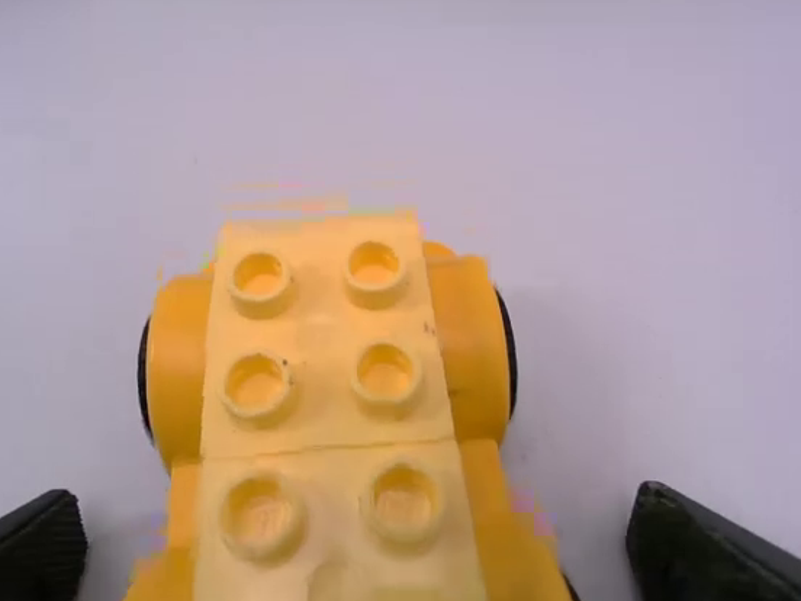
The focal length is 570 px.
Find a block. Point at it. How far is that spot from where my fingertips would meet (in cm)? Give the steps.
Where the fingertips would meet: at (354, 518), depth ~ 9.5 cm
Block: at (324, 357), depth ~ 7.6 cm
Ahead = object depth - fingertip depth = 7.6 - 9.5 = -1.9 cm
Right of the fingertips ~ -0.4 cm
Down from the fingertips ~ -2.9 cm
Straight-line distance = sqrt(ahead**2 + right**2 + down**2) = sqrt((-1.9)**2 + (-0.4)**2 + (-2.9)**2) = 3.5 cm
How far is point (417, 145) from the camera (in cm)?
15.4
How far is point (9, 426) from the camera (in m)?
0.114
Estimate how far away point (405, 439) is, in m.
0.069
